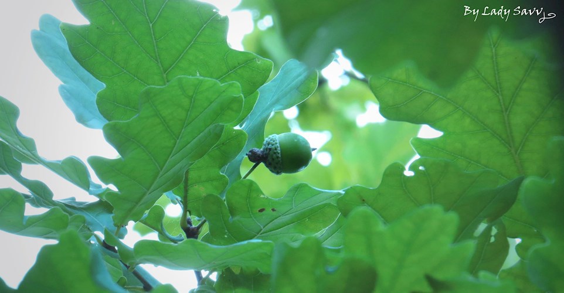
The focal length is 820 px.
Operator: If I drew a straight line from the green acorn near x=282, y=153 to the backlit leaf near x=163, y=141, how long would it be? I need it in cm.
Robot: 7.3 centimeters
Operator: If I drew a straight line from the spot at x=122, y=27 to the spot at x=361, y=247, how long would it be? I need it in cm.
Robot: 12.4 centimeters
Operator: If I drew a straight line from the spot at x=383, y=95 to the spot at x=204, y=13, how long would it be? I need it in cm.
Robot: 6.9 centimeters
